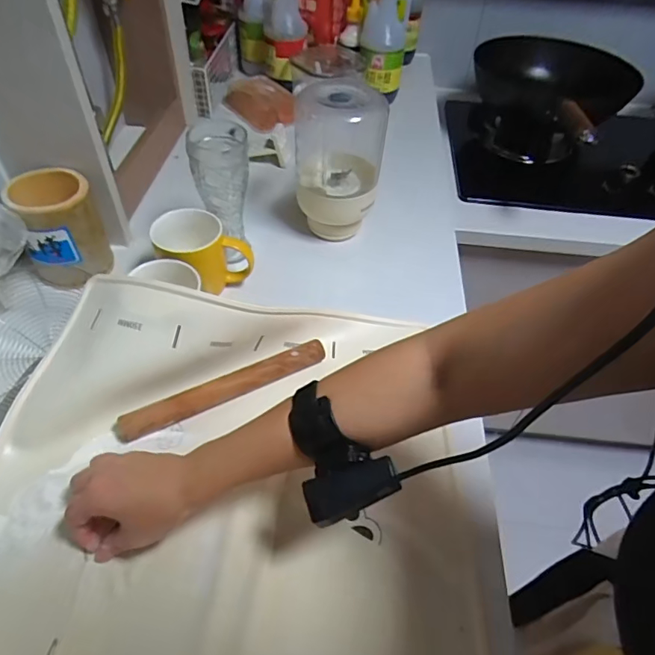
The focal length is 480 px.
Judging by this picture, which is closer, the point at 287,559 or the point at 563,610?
the point at 287,559

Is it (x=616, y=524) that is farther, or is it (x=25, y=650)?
(x=616, y=524)

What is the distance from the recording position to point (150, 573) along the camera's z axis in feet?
1.31

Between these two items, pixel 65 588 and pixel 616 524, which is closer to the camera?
pixel 65 588

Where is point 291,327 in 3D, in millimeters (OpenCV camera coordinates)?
(-41, 0, 551)

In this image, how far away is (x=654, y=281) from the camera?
0.779 feet

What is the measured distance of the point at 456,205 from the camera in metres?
0.93

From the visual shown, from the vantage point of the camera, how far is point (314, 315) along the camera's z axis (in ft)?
1.85

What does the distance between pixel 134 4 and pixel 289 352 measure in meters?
0.63

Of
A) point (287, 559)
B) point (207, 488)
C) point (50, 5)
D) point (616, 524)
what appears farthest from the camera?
point (616, 524)

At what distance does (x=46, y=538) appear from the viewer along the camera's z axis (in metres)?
0.42

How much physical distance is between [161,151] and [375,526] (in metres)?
0.83

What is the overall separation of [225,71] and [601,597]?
3.719 feet

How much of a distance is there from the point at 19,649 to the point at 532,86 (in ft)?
4.36

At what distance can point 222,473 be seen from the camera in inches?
14.46

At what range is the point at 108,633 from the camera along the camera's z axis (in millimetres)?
373

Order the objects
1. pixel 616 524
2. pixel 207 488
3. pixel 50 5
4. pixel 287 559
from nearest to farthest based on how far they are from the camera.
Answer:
pixel 207 488, pixel 287 559, pixel 50 5, pixel 616 524

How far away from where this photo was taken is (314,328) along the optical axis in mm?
567

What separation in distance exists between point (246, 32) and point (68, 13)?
500 mm

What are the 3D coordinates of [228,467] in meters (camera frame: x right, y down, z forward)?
(-0.076, 0.107, 0.368)

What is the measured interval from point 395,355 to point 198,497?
18.5 centimetres

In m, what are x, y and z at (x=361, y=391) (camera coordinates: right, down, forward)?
(0.024, 0.047, 0.352)

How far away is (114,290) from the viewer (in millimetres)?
498
